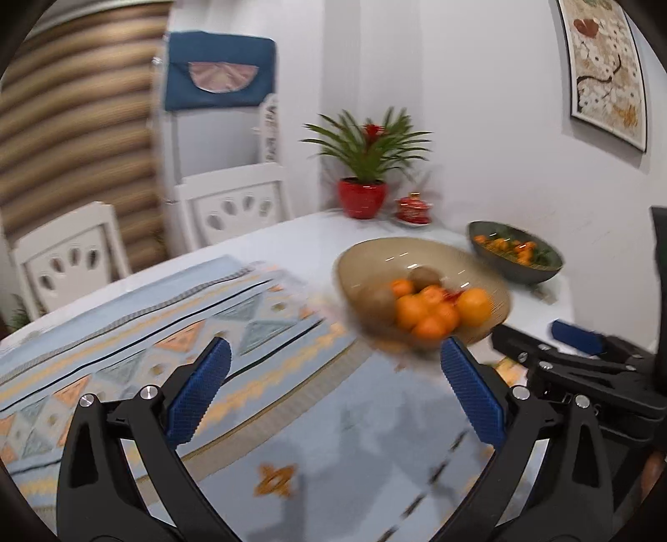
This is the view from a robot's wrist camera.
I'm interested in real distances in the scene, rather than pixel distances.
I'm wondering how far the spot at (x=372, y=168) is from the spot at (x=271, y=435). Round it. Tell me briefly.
I'd say 28 in.
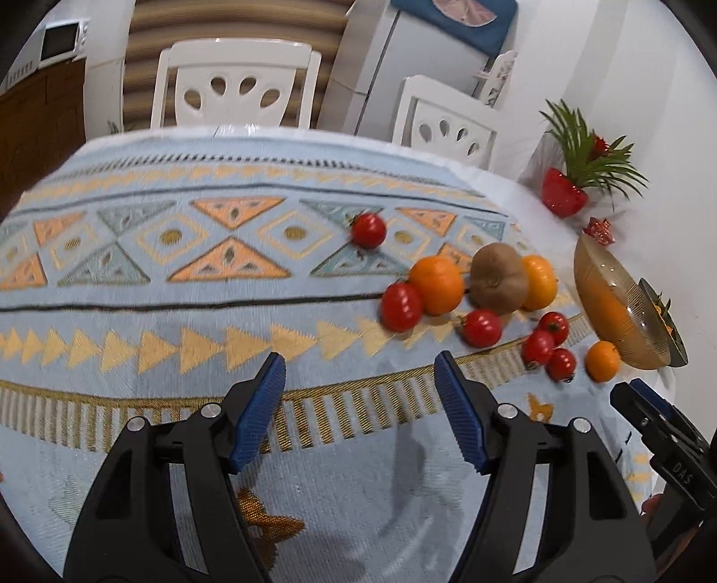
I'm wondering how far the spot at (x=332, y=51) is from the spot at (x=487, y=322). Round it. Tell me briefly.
I'd say 67 in.
